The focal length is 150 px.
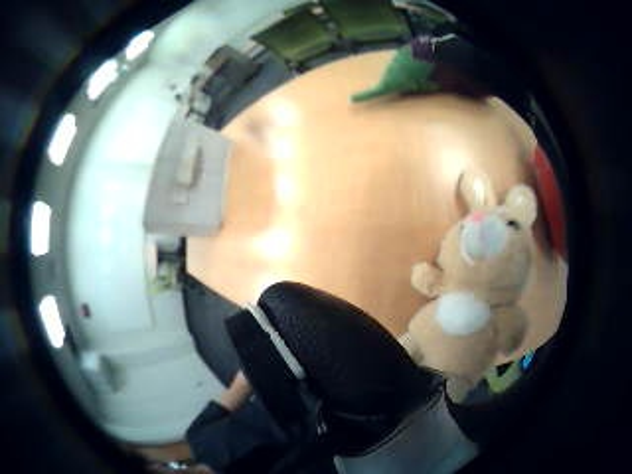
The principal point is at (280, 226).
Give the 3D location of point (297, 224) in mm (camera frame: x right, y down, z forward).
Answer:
(22, -4, 202)

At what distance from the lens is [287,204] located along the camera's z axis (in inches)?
8.49

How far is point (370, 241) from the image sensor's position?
144mm

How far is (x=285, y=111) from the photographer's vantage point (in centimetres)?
24.0

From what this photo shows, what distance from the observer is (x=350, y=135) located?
6.46 inches

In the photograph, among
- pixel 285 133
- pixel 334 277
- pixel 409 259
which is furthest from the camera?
pixel 285 133

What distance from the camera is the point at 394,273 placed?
0.410ft

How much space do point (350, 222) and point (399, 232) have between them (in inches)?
2.09

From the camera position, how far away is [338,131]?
174 millimetres

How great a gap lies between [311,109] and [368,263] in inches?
9.44

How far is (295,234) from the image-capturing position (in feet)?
0.665

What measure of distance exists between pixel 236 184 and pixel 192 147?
0.119 m

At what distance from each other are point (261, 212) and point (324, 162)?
0.123 meters

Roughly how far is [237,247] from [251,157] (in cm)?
17.9

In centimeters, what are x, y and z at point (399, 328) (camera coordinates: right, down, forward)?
(12.1, 10.4, 11.0)

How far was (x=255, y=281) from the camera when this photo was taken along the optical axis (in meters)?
0.241

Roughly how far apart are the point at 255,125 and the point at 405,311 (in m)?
0.397

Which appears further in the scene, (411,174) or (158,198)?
(158,198)

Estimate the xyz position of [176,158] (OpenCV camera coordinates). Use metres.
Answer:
(-0.189, -0.124, 0.229)

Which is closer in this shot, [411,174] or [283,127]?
[411,174]

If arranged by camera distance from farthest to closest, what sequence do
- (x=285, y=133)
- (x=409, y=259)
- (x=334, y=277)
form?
(x=285, y=133) > (x=334, y=277) > (x=409, y=259)

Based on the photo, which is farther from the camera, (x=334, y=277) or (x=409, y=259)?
(x=334, y=277)

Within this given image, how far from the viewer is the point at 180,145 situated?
0.233 m
